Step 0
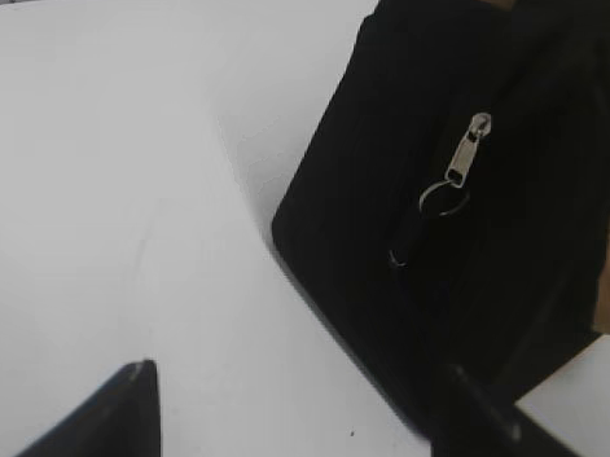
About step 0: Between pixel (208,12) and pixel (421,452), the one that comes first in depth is pixel (421,452).
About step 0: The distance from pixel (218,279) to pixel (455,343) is 121 millimetres.
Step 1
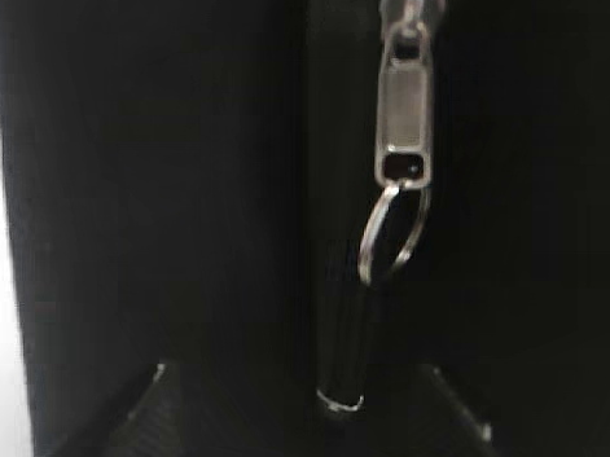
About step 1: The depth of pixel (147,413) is 96 millimetres.
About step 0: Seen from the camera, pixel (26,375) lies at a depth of 268 millimetres.
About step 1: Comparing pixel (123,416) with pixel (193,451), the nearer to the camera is pixel (123,416).
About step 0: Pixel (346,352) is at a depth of 298 millimetres.
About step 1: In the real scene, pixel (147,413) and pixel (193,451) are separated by 61 millimetres, point to point.
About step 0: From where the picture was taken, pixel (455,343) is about 247 millimetres away.
